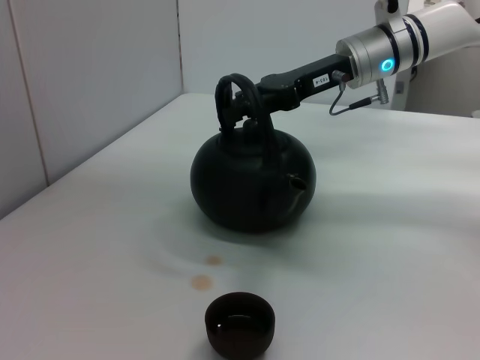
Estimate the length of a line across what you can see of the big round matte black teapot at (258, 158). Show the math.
Physical span ≈ 11.9 cm
Endpoints: (205, 142), (315, 177)
Span in the image = sqrt((315 - 205)^2 + (177 - 142)^2) = 115 px
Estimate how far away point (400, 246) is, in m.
0.453
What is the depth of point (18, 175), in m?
0.528
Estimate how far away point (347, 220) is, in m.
0.494
